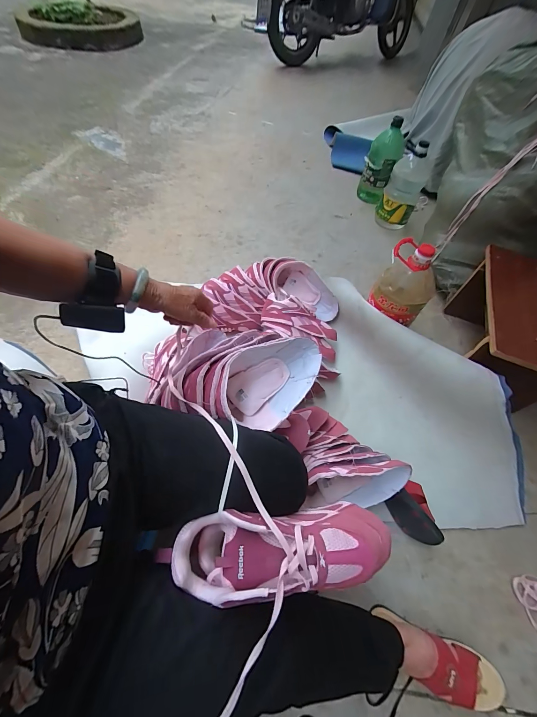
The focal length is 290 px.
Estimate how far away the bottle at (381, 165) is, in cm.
144.1
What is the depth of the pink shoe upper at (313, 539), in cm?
37.2
